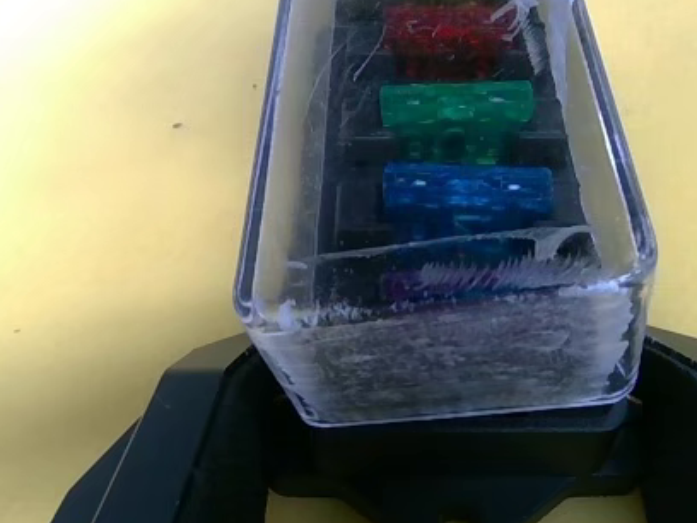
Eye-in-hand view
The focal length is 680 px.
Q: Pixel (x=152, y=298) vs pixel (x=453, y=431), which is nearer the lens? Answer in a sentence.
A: It's pixel (x=453, y=431).
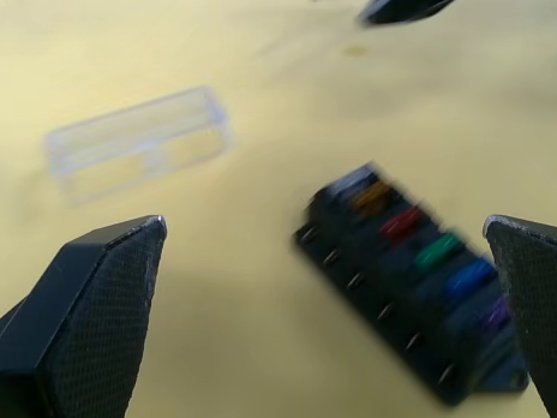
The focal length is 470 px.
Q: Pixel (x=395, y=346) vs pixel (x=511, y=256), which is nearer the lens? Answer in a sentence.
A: It's pixel (x=511, y=256).
